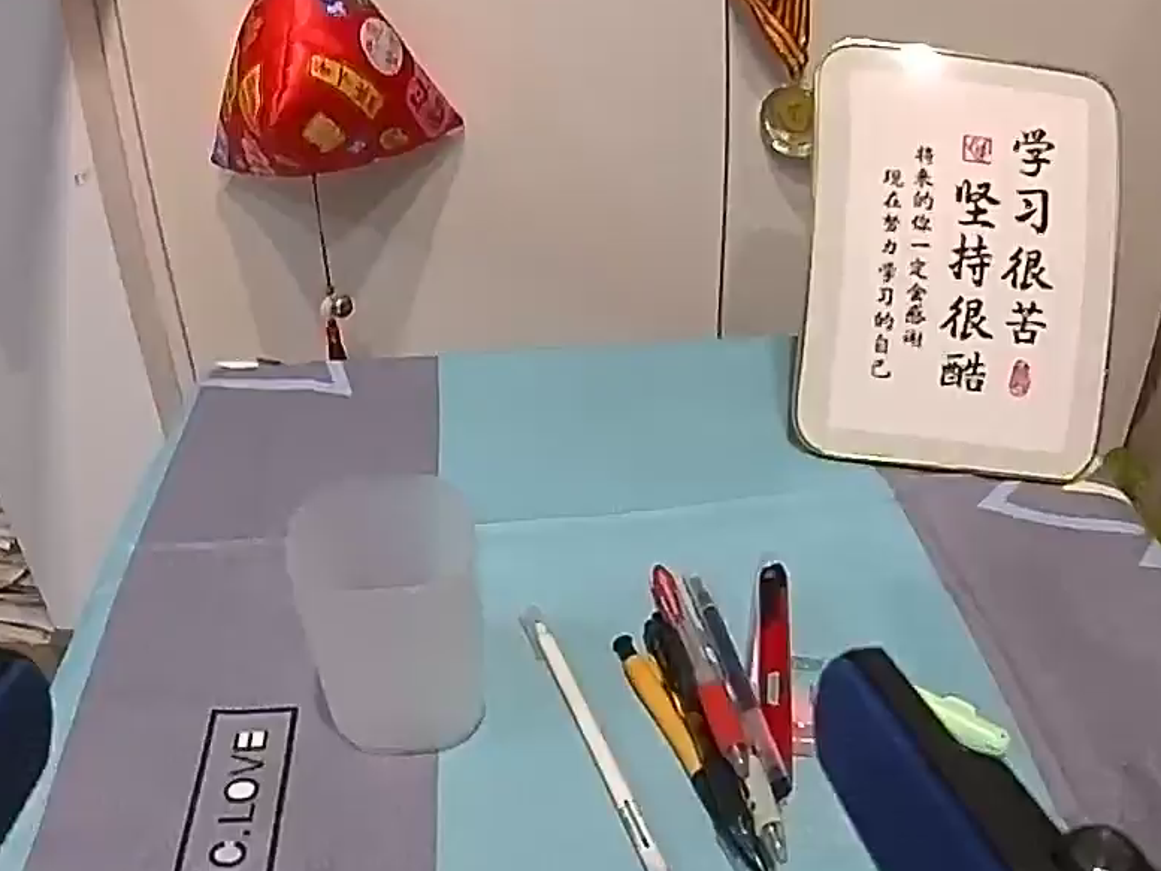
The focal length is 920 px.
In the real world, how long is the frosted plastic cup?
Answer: 114 mm
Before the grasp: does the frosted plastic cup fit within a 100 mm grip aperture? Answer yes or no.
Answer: Yes
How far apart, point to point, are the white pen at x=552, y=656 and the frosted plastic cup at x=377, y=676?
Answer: 97 mm
